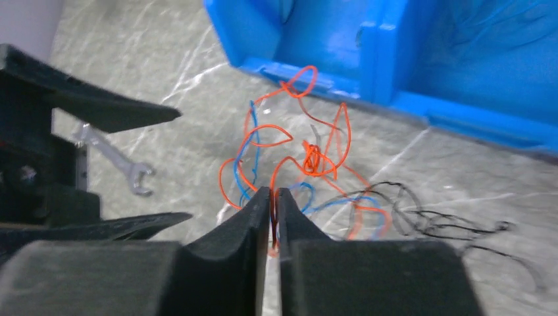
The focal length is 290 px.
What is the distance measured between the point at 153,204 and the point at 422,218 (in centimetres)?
34.9

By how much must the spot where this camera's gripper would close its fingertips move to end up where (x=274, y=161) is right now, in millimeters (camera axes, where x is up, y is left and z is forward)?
(13, 6, 179)

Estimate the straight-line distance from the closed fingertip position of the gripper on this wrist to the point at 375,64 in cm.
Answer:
11.9

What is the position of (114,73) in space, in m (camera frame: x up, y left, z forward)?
(0.137, 0.281, 0.468)

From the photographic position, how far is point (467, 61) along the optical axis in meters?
0.247

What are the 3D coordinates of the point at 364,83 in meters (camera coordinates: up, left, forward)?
(0.055, -0.062, 0.218)

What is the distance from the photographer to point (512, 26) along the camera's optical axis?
0.770ft

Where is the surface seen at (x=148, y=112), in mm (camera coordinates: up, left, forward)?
(38, 116, 243)

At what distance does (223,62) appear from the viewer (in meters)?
0.369

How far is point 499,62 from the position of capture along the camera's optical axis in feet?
0.778

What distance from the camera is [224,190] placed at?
14.02 inches

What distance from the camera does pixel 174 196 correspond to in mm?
393

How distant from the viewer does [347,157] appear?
291 mm

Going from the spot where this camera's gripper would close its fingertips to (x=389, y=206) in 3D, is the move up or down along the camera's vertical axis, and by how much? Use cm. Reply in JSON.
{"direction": "down", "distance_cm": 2.9}

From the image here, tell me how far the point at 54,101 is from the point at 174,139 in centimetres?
19.4

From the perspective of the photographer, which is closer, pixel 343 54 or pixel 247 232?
pixel 247 232

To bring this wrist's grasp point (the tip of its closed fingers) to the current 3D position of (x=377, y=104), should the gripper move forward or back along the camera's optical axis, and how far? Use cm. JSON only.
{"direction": "forward", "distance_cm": 7.9}

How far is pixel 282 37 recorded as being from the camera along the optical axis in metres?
0.328

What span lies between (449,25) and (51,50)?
72.7 cm

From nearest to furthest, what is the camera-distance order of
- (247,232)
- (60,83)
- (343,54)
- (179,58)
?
(247,232), (60,83), (343,54), (179,58)

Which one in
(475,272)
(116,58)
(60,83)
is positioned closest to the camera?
(60,83)

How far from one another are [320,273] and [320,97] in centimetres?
29.0

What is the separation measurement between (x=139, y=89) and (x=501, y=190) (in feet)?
1.540

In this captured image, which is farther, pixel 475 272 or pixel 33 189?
pixel 475 272

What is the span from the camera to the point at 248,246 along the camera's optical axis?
0.073m

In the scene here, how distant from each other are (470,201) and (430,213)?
3.4 cm
